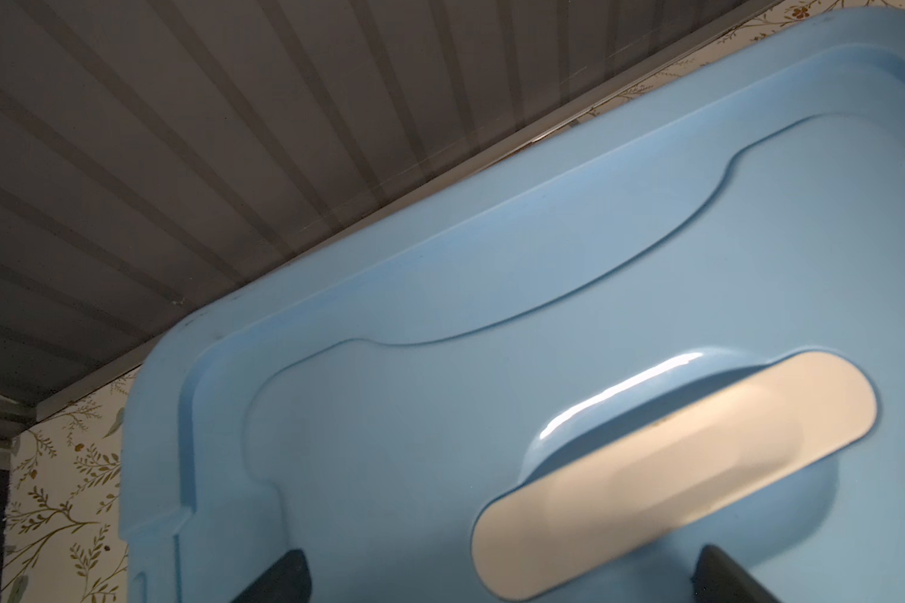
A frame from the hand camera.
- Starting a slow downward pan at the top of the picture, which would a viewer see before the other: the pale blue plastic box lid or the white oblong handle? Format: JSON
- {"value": "the pale blue plastic box lid"}
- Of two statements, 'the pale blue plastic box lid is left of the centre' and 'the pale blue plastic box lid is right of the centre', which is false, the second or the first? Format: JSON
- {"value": "the first"}
